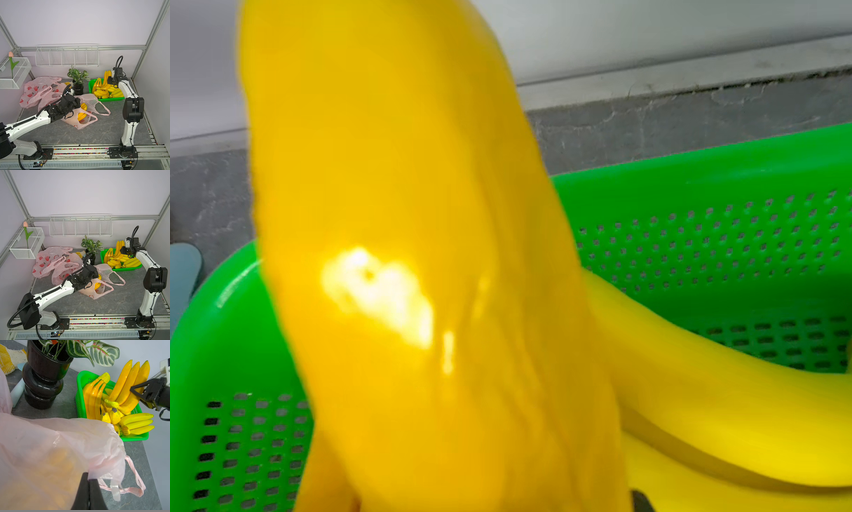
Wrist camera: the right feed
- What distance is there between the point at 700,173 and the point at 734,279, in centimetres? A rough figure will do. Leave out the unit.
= 7
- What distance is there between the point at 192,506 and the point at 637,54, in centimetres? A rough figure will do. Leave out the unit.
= 33
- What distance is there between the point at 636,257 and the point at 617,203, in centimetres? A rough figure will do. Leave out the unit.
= 3
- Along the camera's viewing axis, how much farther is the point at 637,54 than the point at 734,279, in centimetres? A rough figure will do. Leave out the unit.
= 9
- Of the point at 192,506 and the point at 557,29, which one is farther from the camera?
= point at 557,29
